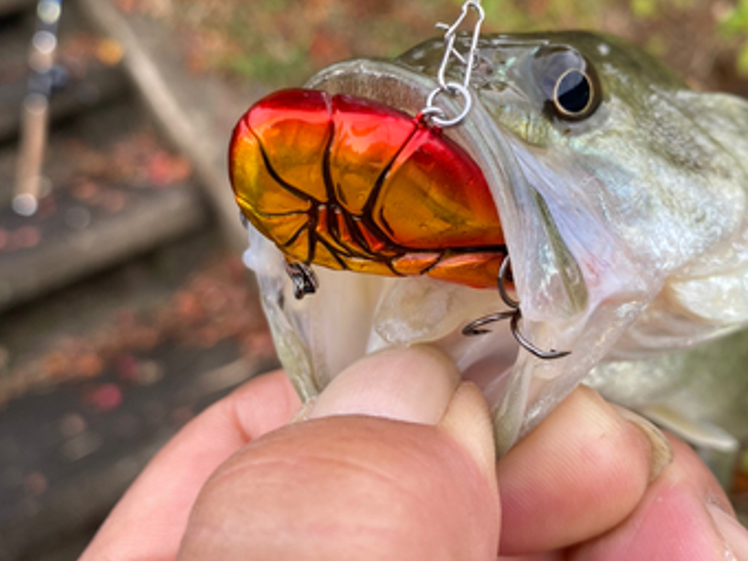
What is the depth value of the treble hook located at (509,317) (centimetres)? 14.6 centimetres, roughly.
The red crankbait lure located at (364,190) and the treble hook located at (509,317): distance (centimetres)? Around 3.4 centimetres, point to point.
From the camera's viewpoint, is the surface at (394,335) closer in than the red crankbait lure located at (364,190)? No
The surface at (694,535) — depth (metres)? About 0.170 metres from the camera.
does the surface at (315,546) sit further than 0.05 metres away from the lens Yes
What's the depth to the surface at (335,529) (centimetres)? Around 11.3 centimetres.
